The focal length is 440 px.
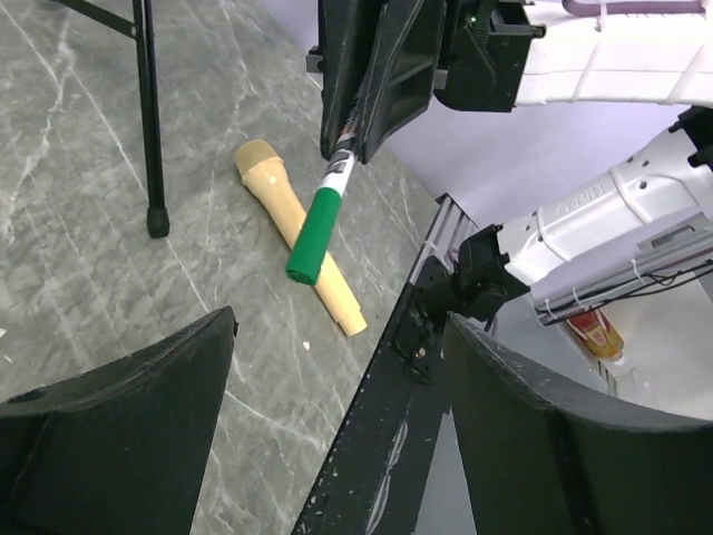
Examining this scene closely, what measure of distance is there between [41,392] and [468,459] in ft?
0.331

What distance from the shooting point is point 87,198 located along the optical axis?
0.358 m

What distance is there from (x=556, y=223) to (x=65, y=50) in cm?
50.6

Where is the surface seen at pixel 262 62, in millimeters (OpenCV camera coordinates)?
(-131, -293, 613)

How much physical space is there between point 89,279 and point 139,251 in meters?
0.048

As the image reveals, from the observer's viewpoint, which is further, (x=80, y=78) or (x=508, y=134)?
(x=508, y=134)

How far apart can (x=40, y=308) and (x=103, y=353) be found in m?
0.052

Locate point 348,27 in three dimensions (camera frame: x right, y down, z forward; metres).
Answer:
(-0.003, -0.104, 0.186)

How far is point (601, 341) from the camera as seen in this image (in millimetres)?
907

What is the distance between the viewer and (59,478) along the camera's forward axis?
2.48 inches

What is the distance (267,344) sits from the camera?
0.410 meters

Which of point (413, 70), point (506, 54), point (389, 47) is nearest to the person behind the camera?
point (389, 47)

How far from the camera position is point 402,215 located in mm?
677

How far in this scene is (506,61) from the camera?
0.960 feet

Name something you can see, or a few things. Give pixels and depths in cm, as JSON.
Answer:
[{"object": "marker", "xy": [314, 233], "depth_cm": 15.3}]

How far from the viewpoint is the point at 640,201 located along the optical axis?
0.393 metres

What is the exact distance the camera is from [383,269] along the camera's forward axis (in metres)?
0.583

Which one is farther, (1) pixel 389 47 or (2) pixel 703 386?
(2) pixel 703 386
